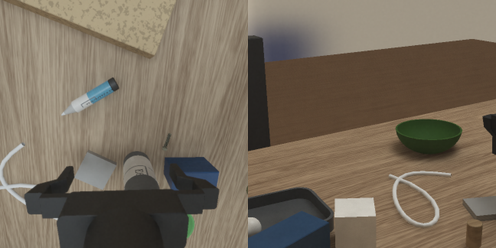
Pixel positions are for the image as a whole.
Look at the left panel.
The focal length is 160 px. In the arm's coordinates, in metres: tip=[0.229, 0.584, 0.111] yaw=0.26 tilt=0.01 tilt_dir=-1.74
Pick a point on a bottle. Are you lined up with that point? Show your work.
Bottle: at (139, 172)
Spot straight below the gripper: (121, 146)
Offset right in the picture: about 0.021 m
Offset up in the picture: about -0.008 m
Picture right, in the arm's axes = (cos(yaw), sin(yaw)) = (cos(0.26), sin(0.26)) = (0.966, 0.257)
Picture up, in the arm's axes = (-sin(yaw), cos(yaw)) = (-0.257, 0.966)
Move = offset right * picture right + offset up * picture up = 0.021 * (0.966, 0.257) + (-0.008) * (-0.257, 0.966) = (0.022, -0.002) m
Target = tip + move = (0.229, 0.584) + (0.022, -0.002) = (0.251, 0.582) m
Length of the move = sqrt(0.022^2 + (-0.002)^2) = 0.022 m
Lined up (within 0.02 m)? 0.022 >= 0.02, so no
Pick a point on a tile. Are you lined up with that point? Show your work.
Tile: at (95, 170)
Spot straight below the gripper: (121, 146)
Offset right in the picture: about -0.040 m
Offset up in the picture: about -0.035 m
Picture right, in the arm's axes = (cos(yaw), sin(yaw)) = (cos(0.26), sin(0.26)) = (0.966, 0.257)
Picture up, in the arm's axes = (-sin(yaw), cos(yaw)) = (-0.257, 0.966)
Move = offset right * picture right + offset up * picture up = -0.040 * (0.966, 0.257) + (-0.035) * (-0.257, 0.966) = (-0.030, -0.044) m
Target = tip + move = (0.229, 0.584) + (-0.030, -0.044) = (0.199, 0.540) m
Length of the move = sqrt((-0.030)^2 + (-0.044)^2) = 0.053 m
Lined up (within 0.02 m)? 0.053 >= 0.02, so no
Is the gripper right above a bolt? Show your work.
Bolt: at (166, 142)
Spot straight below the gripper: (121, 146)
Offset right in the picture: about 0.068 m
Offset up in the picture: about 0.008 m
Picture right, in the arm's axes = (cos(yaw), sin(yaw)) = (cos(0.26), sin(0.26)) = (0.966, 0.257)
Picture up, in the arm's axes = (-sin(yaw), cos(yaw)) = (-0.257, 0.966)
Move = offset right * picture right + offset up * picture up = 0.068 * (0.966, 0.257) + 0.008 * (-0.257, 0.966) = (0.064, 0.025) m
Target = tip + move = (0.229, 0.584) + (0.064, 0.025) = (0.293, 0.609) m
Length of the move = sqrt(0.064^2 + 0.025^2) = 0.069 m
Lined up (within 0.02 m)? 0.069 >= 0.02, so no
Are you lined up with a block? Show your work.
Block: at (192, 169)
Spot straight below the gripper: (121, 146)
Offset right in the picture: about 0.096 m
Offset up in the picture: about -0.019 m
Picture right, in the arm's axes = (cos(yaw), sin(yaw)) = (cos(0.26), sin(0.26)) = (0.966, 0.257)
Picture up, in the arm's axes = (-sin(yaw), cos(yaw)) = (-0.257, 0.966)
Move = offset right * picture right + offset up * picture up = 0.096 * (0.966, 0.257) + (-0.019) * (-0.257, 0.966) = (0.098, 0.006) m
Target = tip + move = (0.229, 0.584) + (0.098, 0.006) = (0.327, 0.590) m
Length of the move = sqrt(0.098^2 + 0.006^2) = 0.098 m
Lined up (within 0.02 m)? 0.098 >= 0.02, so no
